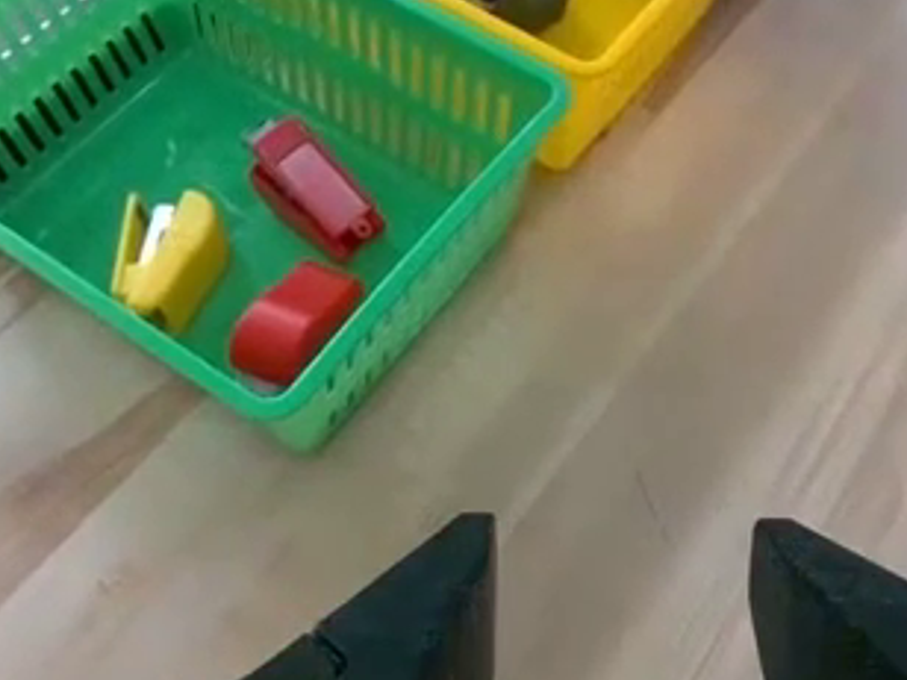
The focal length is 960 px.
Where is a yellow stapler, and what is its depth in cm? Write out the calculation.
Position in the image: (172, 245)
Edge pixels: (120, 249), (221, 269)
Span in pixels = sqrt((221 - 120)**2 + (269 - 249)**2) = 103 px
Real span ~ 2.6 cm
Distance from the camera = focal length * real span / span in pixels = 960 * 2.6 / 103 = 24.2 cm
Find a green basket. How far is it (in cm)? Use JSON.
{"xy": [154, 25], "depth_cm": 29.1}
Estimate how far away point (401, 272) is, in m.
0.209
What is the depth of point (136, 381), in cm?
25.6
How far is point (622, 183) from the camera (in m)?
0.291
